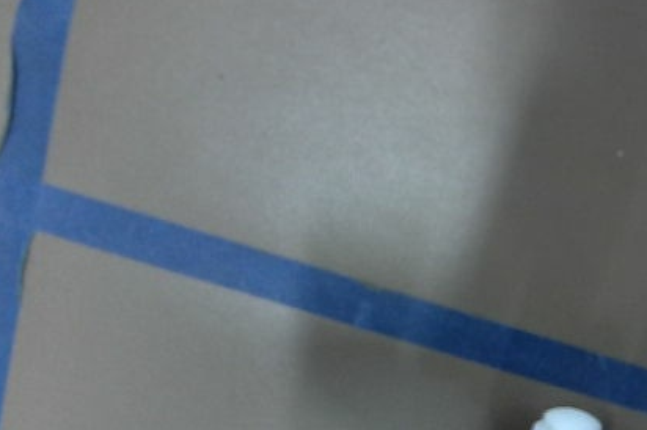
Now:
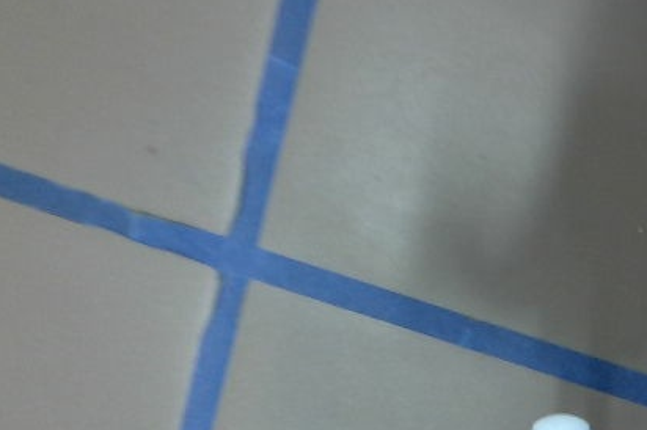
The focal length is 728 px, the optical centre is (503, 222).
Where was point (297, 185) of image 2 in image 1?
[97, 87]
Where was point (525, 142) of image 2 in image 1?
[441, 16]
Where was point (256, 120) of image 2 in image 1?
out of view
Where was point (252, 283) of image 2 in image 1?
[37, 236]
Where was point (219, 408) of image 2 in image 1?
[8, 421]
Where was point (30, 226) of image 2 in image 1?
out of view
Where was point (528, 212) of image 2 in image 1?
[449, 125]
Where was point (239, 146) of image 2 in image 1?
[4, 26]
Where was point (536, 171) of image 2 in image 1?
[459, 62]
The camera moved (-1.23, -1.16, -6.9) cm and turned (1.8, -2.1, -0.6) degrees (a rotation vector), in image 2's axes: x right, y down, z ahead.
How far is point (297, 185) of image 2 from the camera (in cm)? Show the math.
Match in image 1: (97, 87)
Lens distortion: small
With the camera's turn undone = (97, 87) rotated by (-1.8, 2.1, 0.6) degrees = (135, 109)
Parallax in x = 135 - 297 = -162 px
Pixels from centre = 135 - 503 = -368 px
Depth = (focal length × move right - pixels from centre × move ahead) / parallax = (728 × (-1.23) - (-368) × (-6.9)) / (-162) = (-895.44 - 2539.2) / (-162) = -3434.64 / (-162) = 21.2 cm
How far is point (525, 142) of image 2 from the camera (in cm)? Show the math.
Match in image 1: (441, 16)
Lens distortion: small
With the camera's turn undone = (441, 16) rotated by (-1.8, 2.1, 0.6) degrees = (470, 40)
Parallax in y = 40 - 142 = -102 px
Pixels from centre = 40 - 222 = -182 px
Depth = (focal length × move down - pixels from centre × move ahead) / parallax = (728 × (-1.16) - (-182) × (-6.9)) / (-102) = (-844.48 - 1255.8) / (-102) = -2100.28 / (-102) = 20.6 cm
